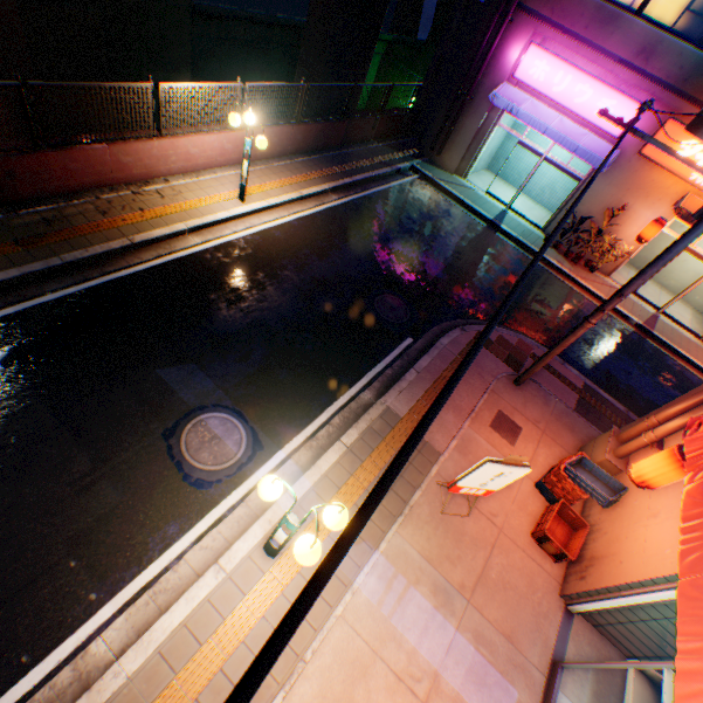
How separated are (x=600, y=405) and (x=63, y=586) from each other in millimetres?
11900

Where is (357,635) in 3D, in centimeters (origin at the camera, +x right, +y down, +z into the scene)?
(8, 393, 512)

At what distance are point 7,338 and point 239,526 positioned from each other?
504 cm

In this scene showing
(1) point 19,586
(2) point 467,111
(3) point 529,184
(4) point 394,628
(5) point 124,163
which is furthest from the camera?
(3) point 529,184

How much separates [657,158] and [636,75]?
2771 millimetres

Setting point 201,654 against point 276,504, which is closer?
point 201,654

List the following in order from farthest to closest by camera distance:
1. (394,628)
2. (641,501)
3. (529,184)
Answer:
1. (529,184)
2. (641,501)
3. (394,628)

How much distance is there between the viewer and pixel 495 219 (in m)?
15.9

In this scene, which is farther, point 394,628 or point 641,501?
point 641,501

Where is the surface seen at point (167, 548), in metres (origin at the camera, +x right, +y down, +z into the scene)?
(-2.58, 2.76, 5.19)

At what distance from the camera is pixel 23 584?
14.7ft

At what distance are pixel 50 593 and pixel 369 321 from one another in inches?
296

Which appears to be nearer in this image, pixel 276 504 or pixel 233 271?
pixel 276 504

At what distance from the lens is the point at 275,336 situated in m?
8.23

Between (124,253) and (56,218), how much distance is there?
148cm

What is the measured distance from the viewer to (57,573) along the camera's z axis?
4.65 m

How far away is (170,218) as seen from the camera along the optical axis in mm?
9162

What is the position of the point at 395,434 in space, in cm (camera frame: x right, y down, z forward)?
(88, 165, 740)

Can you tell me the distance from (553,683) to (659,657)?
72.0 inches

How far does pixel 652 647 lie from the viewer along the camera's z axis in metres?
5.76

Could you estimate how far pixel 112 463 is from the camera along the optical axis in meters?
5.62

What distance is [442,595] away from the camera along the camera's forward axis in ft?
19.1

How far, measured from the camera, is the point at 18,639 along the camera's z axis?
4189 millimetres
